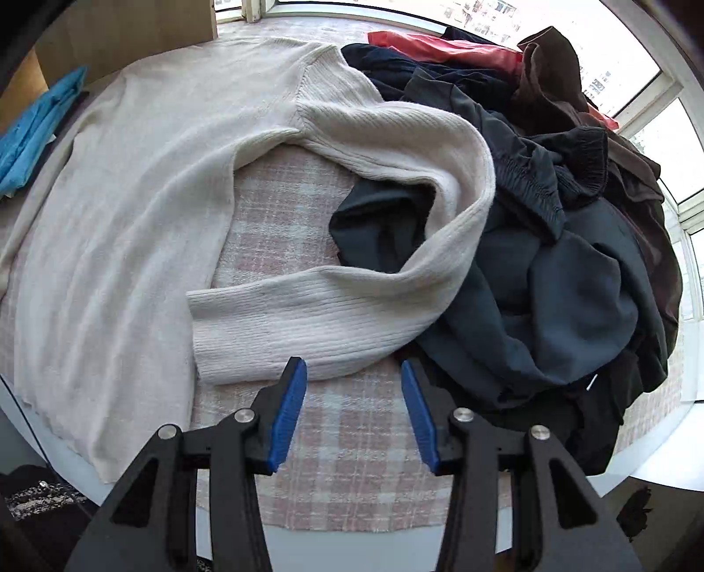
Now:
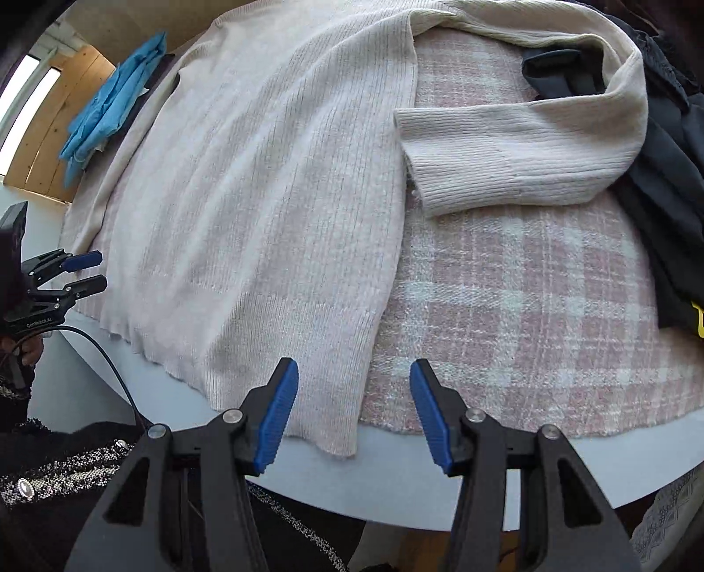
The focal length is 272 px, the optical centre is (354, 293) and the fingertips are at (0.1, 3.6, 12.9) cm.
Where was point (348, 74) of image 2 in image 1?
[174, 221]
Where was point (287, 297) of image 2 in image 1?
[131, 421]
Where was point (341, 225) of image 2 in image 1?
[156, 380]
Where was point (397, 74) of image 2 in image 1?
[210, 227]
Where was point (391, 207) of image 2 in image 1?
[185, 375]
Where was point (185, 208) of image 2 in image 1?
[63, 324]
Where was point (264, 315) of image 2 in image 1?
[120, 431]
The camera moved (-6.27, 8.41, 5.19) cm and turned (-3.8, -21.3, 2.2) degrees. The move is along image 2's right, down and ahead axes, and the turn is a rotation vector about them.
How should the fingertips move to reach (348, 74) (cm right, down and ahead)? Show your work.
Match in image 1: (174, 221)
Lens distortion: too large to triangulate
Estimated depth ≈ 13.9 cm
Right of the camera ≈ -0.4 cm
Down from the camera ≈ -14.8 cm
From the fingertips = (right, down, depth) − fingertips = (-0.4, -14.8, 13.9) − (0.1, 3.6, 12.9) = (-0.5, -18.4, 1.0) cm
Is that point where the fingertips would close? no
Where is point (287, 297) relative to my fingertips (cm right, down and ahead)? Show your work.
Match in image 1: (131, 421)
Lens distortion: too large to triangulate
Estimated depth ≈ 13.5 cm
Right of the camera = (x − centre x) × depth ÷ focal length = (287 − 354) × 13.5 ÷ 272 = -3.3 cm
Down from the camera = (y − centre y) × depth ÷ focal length = (297 − 293) × 13.5 ÷ 272 = 0.2 cm
From the fingertips = (right, down, depth) − fingertips = (-3.3, 0.2, 13.5) − (0.1, 3.6, 12.9) = (-3.4, -3.4, 0.6) cm
Is that point where the fingertips would close? no
